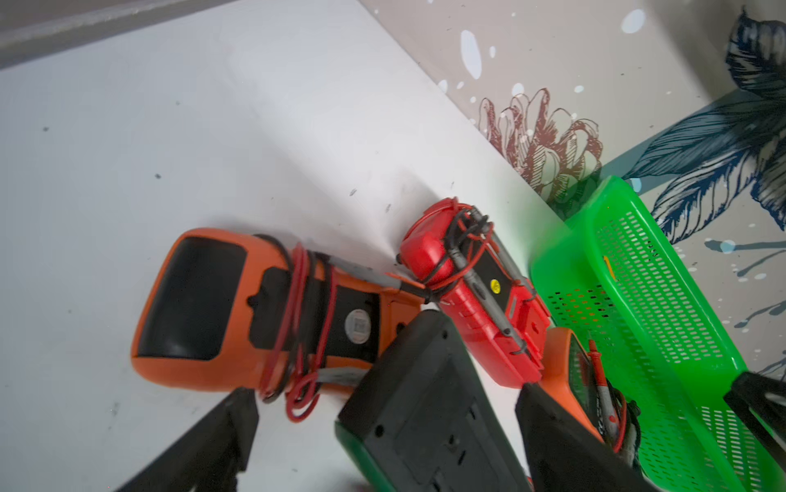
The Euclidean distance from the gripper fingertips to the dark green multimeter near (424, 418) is 6.6 centimeters.
